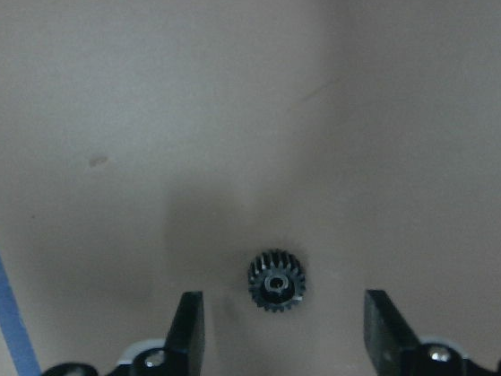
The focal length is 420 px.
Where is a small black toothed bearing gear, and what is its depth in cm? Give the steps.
Position in the image: (277, 279)
Edge pixels: (276, 249), (276, 310)
Span in the image = 310 - 249 = 61 px
Actual span ≈ 2.4 cm
Distance = focal length × actual span / span in the image = 420 × 2.4 / 61 = 16.5 cm
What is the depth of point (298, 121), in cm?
15.1
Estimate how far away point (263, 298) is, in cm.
16.1
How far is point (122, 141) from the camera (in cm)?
15.0
